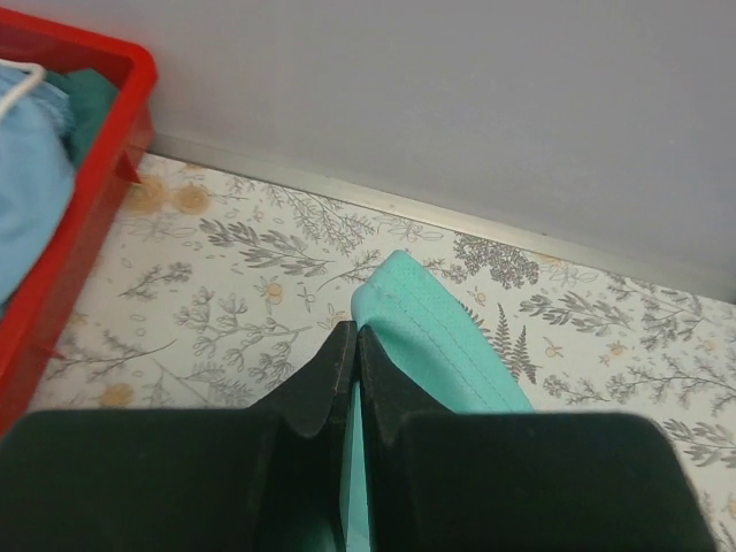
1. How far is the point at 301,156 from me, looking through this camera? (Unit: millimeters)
That's 402 mm.
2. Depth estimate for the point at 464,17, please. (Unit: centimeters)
25.8 cm.
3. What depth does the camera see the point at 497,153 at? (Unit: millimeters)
351 mm or so.
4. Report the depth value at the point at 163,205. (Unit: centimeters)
36.7 cm, roughly.
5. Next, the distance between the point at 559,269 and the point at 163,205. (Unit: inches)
Just about 13.7 in.
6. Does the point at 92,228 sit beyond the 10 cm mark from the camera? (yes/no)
Yes
